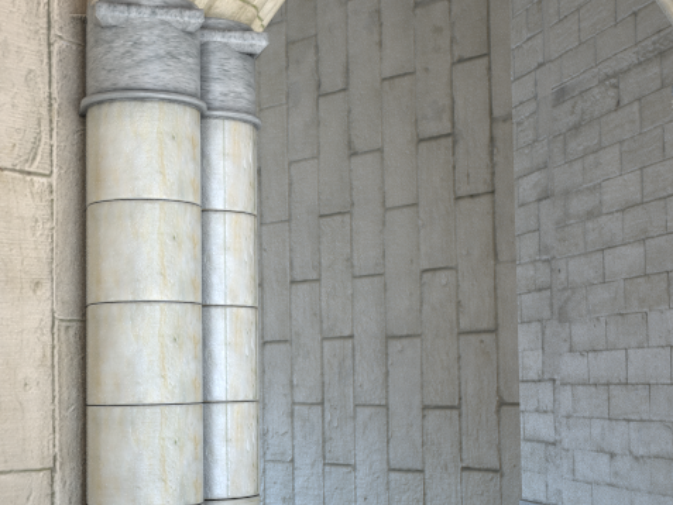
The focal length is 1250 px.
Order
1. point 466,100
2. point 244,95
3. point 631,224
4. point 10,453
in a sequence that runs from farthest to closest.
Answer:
point 466,100, point 631,224, point 244,95, point 10,453

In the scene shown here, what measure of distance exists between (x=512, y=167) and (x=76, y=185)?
324cm

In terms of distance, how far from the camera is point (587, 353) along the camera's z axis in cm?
512

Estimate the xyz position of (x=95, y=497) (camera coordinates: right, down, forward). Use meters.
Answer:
(-0.54, 0.55, 2.84)

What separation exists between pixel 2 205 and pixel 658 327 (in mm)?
2617

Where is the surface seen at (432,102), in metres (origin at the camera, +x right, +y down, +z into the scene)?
(0.49, -0.76, 6.33)

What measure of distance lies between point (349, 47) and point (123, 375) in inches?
167

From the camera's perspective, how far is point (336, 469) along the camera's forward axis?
21.9ft

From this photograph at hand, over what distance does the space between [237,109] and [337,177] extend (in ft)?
12.1

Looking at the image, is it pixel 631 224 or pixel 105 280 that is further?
pixel 631 224

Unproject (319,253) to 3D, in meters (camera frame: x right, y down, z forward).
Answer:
(-0.09, 0.01, 6.88)

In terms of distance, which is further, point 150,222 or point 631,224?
point 631,224

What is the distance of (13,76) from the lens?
291cm

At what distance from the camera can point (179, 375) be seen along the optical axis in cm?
286

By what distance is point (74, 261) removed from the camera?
9.90ft

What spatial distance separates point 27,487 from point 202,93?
40.0 inches

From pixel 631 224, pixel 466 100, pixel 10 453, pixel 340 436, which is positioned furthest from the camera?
pixel 340 436

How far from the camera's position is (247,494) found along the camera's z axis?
3036mm

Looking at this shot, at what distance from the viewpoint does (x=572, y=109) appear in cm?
531

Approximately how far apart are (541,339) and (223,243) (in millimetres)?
2824

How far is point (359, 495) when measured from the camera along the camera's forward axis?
258 inches

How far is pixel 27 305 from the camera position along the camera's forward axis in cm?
289

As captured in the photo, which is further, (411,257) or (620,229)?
(411,257)
